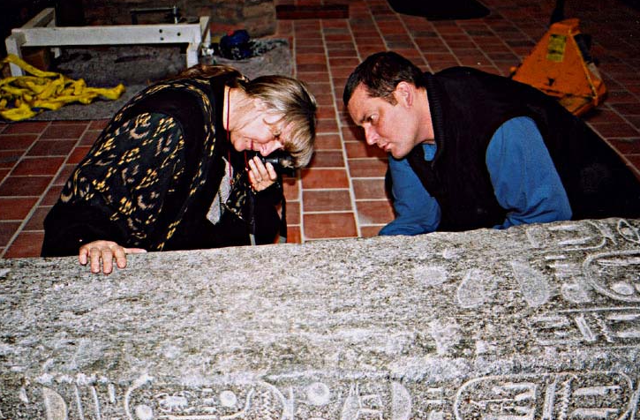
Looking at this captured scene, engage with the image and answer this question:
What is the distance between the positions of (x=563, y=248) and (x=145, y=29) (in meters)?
3.85

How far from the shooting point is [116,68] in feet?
16.0

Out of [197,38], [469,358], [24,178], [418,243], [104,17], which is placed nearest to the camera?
[469,358]

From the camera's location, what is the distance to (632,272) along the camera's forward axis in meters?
1.55

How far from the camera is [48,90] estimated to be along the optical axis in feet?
13.7

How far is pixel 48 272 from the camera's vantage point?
62.8 inches

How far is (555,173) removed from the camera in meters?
1.80

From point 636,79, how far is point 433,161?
3.33 meters

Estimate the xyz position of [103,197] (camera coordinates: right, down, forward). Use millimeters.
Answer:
(-617, -36, 1638)

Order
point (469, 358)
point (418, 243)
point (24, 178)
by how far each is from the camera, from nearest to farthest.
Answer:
point (469, 358) < point (418, 243) < point (24, 178)

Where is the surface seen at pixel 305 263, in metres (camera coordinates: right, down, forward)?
(-0.04, 0.15, 1.63)

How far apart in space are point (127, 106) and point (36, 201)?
5.21 feet

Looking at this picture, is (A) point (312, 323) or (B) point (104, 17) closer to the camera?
(A) point (312, 323)

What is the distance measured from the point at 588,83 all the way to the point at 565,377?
9.43 feet

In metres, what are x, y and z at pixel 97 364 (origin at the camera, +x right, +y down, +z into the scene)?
(-0.50, 0.35, 1.29)

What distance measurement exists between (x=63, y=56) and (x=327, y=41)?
2380mm

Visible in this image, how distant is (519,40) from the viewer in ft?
17.5

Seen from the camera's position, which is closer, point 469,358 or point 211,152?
point 469,358

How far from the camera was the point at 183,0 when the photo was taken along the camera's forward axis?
545cm

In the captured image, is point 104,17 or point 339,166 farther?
point 104,17

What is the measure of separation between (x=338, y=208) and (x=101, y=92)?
229 cm

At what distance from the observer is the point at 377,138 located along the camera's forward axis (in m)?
1.94

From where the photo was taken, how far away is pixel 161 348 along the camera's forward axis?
134 centimetres
